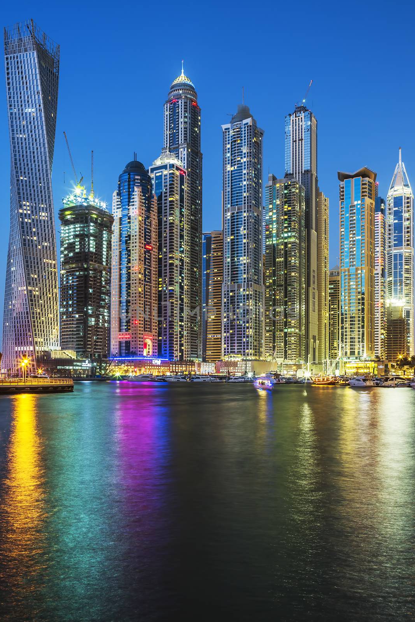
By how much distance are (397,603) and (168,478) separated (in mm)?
20944

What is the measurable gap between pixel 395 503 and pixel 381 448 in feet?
69.4

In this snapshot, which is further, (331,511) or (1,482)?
(1,482)

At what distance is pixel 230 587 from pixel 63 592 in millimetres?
5293

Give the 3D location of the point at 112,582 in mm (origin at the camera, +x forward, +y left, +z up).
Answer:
(18174, 3144, -8977)

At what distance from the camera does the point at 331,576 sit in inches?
735

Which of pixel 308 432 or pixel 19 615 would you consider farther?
pixel 308 432

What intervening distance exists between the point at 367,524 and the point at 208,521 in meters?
7.28

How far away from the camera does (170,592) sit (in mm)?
17408

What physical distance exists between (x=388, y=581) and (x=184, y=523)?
1008cm

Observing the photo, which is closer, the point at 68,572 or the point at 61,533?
the point at 68,572

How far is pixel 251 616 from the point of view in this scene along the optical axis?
15666 mm

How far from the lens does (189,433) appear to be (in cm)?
6079

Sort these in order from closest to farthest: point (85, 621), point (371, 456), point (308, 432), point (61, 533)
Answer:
point (85, 621) < point (61, 533) < point (371, 456) < point (308, 432)

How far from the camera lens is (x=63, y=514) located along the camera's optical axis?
2677 centimetres

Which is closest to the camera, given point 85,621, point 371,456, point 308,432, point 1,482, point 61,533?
point 85,621

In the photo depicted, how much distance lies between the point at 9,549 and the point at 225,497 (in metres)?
12.6

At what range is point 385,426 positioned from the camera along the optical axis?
220 feet

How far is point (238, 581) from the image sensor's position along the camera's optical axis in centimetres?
1814

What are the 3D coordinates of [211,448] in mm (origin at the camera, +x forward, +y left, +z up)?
(49356, -385, -12406)

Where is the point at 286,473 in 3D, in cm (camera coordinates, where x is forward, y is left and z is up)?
(3723, -533, -1105)

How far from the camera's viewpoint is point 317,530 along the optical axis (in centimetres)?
2411

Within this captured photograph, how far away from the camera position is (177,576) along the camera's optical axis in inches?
735
